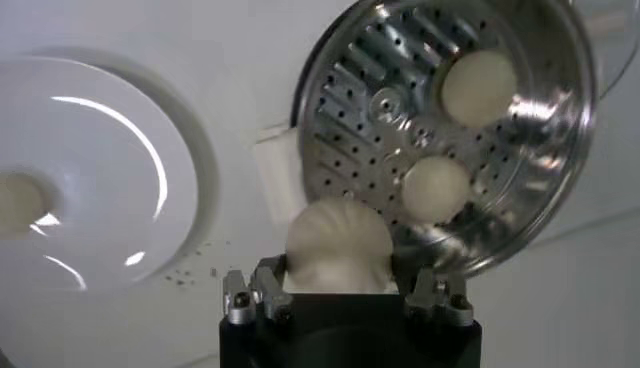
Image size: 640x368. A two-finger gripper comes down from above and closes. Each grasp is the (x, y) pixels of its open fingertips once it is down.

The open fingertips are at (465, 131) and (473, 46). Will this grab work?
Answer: Yes

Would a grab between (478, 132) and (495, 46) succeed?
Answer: Yes

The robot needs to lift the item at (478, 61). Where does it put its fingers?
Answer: [[467, 132], [480, 45]]

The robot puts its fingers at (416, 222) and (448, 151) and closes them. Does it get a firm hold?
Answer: Yes

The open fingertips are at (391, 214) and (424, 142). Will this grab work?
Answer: No

